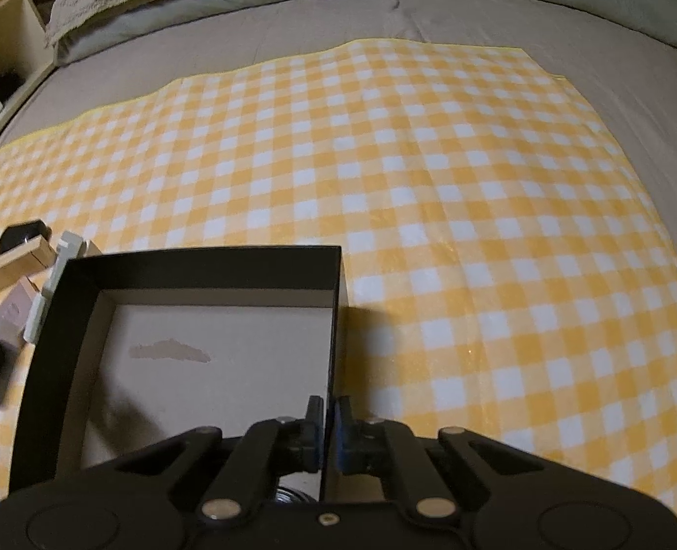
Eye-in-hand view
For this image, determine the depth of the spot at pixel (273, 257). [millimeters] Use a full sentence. The spot at pixel (273, 257) lies at roughly 203 millimeters from the camera.
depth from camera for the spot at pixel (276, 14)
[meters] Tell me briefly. The depth of the spot at pixel (276, 14) is 0.573 meters.
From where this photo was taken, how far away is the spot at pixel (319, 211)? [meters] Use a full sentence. From the lens, the spot at pixel (319, 211) is about 0.291 meters away.
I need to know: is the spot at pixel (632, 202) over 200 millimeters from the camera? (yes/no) Yes
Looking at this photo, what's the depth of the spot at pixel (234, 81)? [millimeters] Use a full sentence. The distance between the lens and the spot at pixel (234, 81) is 428 millimeters.
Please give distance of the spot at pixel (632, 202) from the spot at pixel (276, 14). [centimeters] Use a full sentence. A straight line from the spot at pixel (632, 202) to the spot at pixel (276, 14) would be 66.3 centimeters long.
